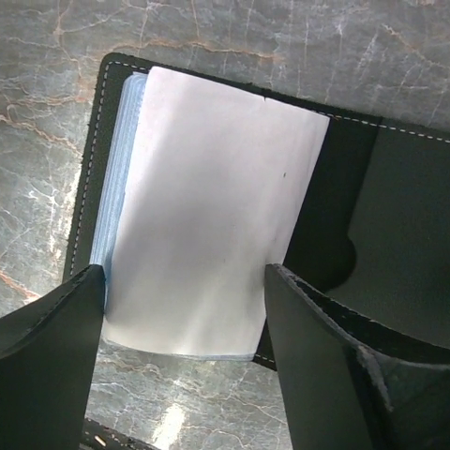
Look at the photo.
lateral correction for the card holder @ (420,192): Right 0.080m
